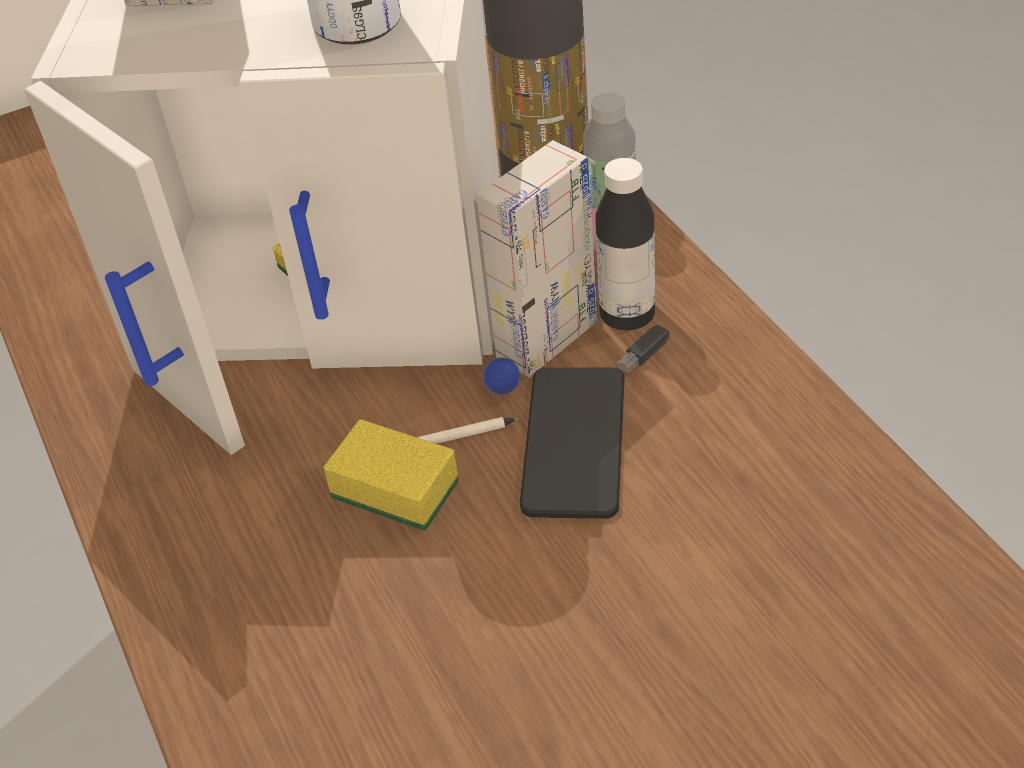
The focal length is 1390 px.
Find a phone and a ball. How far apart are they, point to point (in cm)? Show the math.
Phone: pixel (573, 443), depth ≈ 110.3 cm
Ball: pixel (501, 376), depth ≈ 113.6 cm
Difference in the image plane ≈ 7.8 cm
Depth difference = 113.6 - 110.3 = 3.3 cm
Total distance = √(difference in the image plane² + depth difference²) = √(7.8² + 3.3²) = 8.5 cm
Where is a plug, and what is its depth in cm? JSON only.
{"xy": [643, 348], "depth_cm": 116.5}
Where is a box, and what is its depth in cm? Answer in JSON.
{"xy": [539, 255], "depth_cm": 109.6}
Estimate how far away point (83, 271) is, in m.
1.315
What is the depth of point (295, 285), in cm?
112.6
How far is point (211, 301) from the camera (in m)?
1.249
